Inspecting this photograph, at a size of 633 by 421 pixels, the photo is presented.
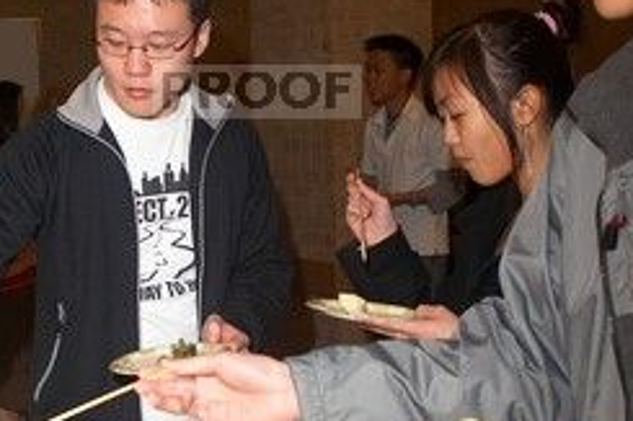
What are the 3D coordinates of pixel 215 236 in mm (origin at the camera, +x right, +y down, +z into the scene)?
(-217, 55, 2974)

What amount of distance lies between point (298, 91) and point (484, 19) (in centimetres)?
409

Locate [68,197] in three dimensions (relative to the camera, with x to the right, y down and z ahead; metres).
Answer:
(-0.52, -0.03, 2.88)

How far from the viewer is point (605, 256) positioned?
188 centimetres

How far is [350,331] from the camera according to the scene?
7072 millimetres

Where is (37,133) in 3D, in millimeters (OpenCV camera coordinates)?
(-589, -164, 2913)

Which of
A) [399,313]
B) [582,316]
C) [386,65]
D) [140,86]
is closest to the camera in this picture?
[582,316]

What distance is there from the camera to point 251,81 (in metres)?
7.27

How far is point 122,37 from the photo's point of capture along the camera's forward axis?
281 cm

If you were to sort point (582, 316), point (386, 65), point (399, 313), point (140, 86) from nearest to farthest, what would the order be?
point (582, 316) → point (140, 86) → point (399, 313) → point (386, 65)

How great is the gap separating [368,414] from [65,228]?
1.11 metres

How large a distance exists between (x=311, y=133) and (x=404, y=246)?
11.7 ft

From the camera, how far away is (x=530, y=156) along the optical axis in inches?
124

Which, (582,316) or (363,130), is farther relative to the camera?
(363,130)

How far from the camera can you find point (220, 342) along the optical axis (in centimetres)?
264

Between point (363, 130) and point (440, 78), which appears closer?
point (440, 78)

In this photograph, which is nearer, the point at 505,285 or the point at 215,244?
the point at 505,285

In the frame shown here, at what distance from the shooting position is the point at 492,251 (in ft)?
10.6

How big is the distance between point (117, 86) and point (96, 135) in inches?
4.5

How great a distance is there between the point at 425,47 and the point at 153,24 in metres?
4.59

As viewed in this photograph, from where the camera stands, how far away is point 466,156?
10.7 feet

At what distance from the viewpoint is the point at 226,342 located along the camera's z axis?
104 inches

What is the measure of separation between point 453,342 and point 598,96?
44 cm
